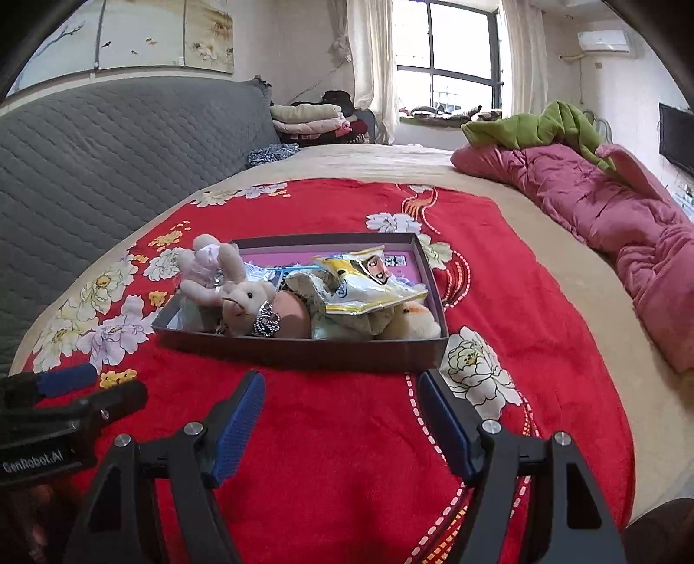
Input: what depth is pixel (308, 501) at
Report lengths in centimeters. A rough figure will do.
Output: 14 centimeters
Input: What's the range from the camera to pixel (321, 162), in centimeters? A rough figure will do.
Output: 105 centimeters
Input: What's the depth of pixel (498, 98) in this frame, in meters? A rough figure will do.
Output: 2.30 meters
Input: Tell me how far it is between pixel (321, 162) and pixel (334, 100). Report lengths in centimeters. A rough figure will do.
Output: 170 centimeters
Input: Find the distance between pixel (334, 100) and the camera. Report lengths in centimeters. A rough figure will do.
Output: 206 centimeters
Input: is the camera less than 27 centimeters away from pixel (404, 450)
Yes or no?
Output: Yes
